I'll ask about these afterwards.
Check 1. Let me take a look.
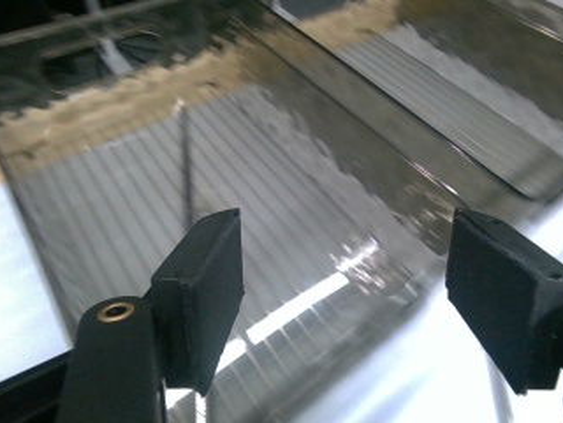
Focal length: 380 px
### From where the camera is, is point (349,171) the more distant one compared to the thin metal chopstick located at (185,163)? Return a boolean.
False

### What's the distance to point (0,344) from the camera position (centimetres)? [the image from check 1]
About 21 cm.

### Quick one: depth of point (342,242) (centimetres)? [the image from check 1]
About 24 cm.

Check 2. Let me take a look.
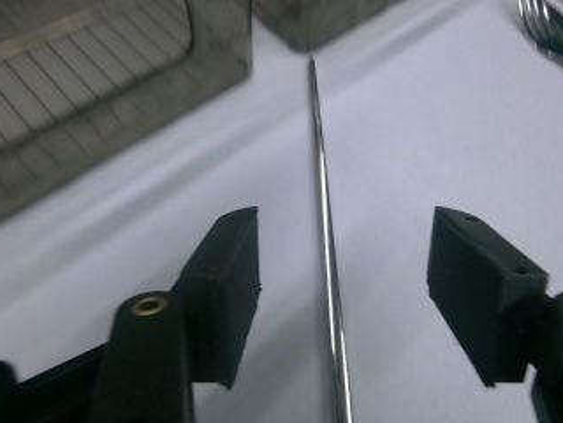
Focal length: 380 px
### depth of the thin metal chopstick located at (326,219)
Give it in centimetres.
About 17 cm.

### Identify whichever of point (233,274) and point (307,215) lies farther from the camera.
Point (307,215).

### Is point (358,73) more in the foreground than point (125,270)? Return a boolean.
False

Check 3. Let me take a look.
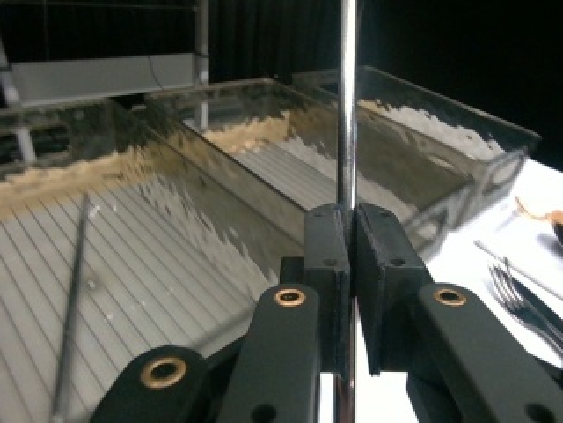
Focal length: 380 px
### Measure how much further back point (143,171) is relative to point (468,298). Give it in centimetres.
About 27 cm.

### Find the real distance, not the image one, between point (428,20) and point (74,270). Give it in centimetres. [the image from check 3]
About 68 cm.

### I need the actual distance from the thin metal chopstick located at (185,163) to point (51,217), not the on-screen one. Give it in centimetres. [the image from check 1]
About 9 cm.

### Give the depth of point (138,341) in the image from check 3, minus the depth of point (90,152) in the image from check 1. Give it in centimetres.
-5 cm.

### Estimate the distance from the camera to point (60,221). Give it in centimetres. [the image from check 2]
About 16 cm.

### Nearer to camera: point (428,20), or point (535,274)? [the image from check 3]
Point (535,274).

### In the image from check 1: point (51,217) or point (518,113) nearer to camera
Point (51,217).

